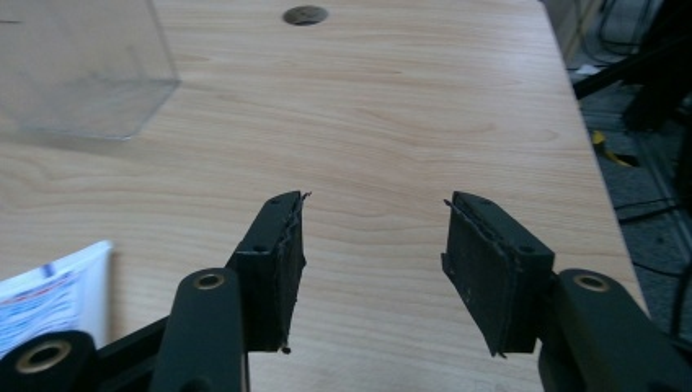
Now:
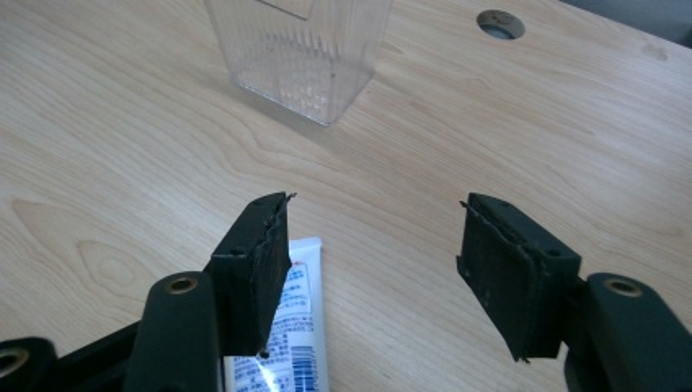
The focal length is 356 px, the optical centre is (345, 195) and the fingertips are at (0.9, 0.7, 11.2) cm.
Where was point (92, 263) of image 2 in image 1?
out of view
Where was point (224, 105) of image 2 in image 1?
[9, 152]
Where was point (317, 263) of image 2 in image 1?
[101, 267]
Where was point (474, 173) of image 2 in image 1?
[285, 136]
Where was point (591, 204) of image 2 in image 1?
[407, 128]
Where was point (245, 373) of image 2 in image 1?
out of view
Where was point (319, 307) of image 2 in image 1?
[98, 311]
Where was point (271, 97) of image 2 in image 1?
[65, 131]
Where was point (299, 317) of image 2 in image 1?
[58, 324]
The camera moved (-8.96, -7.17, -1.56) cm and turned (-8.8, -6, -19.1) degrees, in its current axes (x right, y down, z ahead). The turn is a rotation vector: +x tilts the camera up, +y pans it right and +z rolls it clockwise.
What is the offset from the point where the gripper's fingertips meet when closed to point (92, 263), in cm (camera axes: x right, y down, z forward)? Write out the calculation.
Match in image 1: out of view, so can't triangulate
Depth ≈ 20.7 cm
Right of the camera ≈ -14.9 cm
Down from the camera ≈ 4.0 cm
From the fingertips = (right, down, depth) - fingertips = (-14.9, 4.0, 20.7) - (0.9, 0.7, 11.2) = (-15.8, 3.3, 9.5) cm
Would the fingertips close on that exact spot? no
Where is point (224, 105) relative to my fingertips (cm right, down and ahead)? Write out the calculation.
Match in image 1: (9, 152)
Lens distortion: small
With the camera's turn undone = (9, 152) rotated by (8.8, 6, 19.1) degrees = (97, 2)
Parallax in x = 97 - 224 = -127 px
Pixels from centre = 97 - 345 = -248 px
Depth = (focal length × move right - pixels from centre × move ahead) / parallax = (356 × (-8.96) - (-248) × (-1.56)) / (-127) = (-3189.76 - 386.88) / (-127) = -3576.64 / (-127) = 28.2 cm
Right of the camera = (x - centre x) × depth / focal length = (224 - 345) × 28.2 / 356 = -9.6 cm
Down from the camera = (y - centre y) × depth / focal length = (105 - 195) × 28.2 / 356 = -7.1 cm
From the fingertips = (right, down, depth) - fingertips = (-9.6, -7.1, 28.2) - (0.9, 0.7, 11.2) = (-10.5, -7.8, 17.0) cm
Would the fingertips close on that exact spot? no
